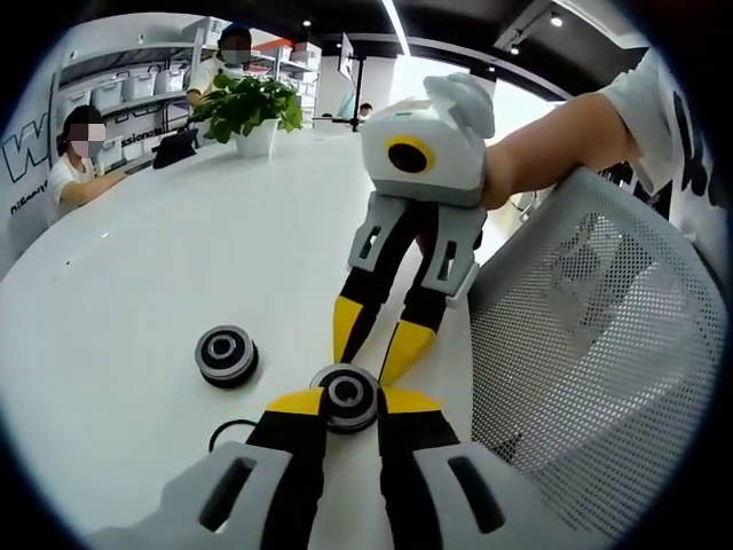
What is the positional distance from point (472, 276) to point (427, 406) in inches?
3.21

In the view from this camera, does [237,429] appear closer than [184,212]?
Yes

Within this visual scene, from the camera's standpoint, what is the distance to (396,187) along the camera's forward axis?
153 millimetres

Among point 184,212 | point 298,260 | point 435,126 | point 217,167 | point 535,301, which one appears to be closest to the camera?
point 435,126

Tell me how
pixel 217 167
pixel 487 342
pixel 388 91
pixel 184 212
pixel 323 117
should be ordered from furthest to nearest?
1. pixel 388 91
2. pixel 323 117
3. pixel 217 167
4. pixel 184 212
5. pixel 487 342

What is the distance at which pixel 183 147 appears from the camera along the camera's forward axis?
681 mm

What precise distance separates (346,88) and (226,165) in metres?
5.048

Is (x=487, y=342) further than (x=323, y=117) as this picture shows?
No

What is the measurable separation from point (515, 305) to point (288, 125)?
803mm

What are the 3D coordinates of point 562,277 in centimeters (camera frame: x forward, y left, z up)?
(16.0, -17.7, 0.1)

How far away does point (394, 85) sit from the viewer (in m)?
3.861

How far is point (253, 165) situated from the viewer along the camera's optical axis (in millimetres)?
560

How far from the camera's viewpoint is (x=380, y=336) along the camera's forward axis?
0.603 ft

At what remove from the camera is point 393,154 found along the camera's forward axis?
12.2 centimetres

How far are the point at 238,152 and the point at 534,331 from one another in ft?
2.900

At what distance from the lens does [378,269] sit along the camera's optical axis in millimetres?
163

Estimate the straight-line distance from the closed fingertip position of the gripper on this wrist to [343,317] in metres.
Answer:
0.055

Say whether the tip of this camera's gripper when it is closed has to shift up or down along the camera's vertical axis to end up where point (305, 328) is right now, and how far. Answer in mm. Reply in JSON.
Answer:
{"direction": "up", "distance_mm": 21}

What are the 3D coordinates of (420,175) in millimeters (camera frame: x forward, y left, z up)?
(131, -34, 61)

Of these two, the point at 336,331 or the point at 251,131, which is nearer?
the point at 336,331

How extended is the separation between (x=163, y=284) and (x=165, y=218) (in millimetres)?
198

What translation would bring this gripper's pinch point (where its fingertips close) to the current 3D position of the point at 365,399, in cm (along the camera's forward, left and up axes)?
(0.7, 0.2, -0.8)

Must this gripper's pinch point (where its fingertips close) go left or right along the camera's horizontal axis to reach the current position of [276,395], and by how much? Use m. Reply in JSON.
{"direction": "left", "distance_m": 0.057}

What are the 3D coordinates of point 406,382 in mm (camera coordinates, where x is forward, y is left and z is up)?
(154, -30, -71)

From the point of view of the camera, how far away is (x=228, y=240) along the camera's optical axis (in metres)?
0.264

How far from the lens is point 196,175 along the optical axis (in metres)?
0.491

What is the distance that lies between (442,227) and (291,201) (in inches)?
11.69
